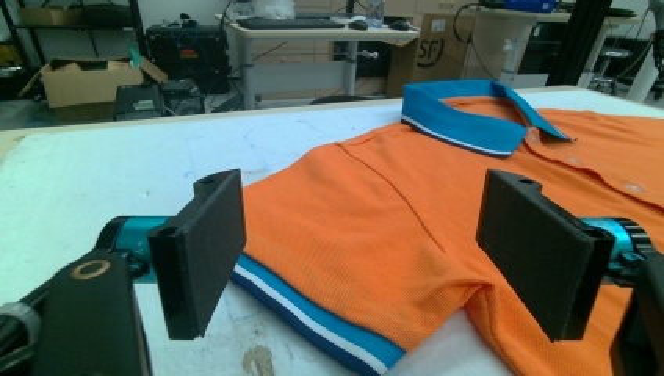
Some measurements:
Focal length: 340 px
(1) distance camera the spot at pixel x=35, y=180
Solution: 234 millimetres
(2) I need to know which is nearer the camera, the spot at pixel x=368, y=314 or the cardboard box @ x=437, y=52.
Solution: the spot at pixel x=368, y=314
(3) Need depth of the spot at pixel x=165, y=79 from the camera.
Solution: 2284 millimetres
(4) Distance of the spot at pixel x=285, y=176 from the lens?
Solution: 262 millimetres
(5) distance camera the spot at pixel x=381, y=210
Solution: 227 millimetres
